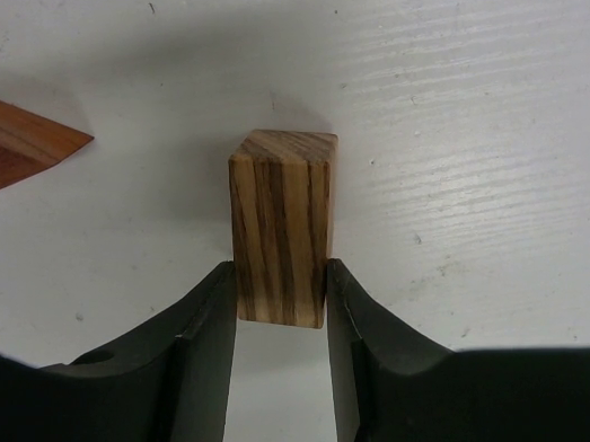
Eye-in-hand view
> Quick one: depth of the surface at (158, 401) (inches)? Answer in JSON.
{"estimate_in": 2.7}
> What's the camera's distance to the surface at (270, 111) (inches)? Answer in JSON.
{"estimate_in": 5.8}
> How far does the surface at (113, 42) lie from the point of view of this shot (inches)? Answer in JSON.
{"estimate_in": 5.5}
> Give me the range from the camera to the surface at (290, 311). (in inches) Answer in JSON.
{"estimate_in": 6.0}
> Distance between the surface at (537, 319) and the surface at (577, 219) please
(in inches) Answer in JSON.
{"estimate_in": 1.9}
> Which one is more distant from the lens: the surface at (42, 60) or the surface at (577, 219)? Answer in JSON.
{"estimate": "surface at (577, 219)"}
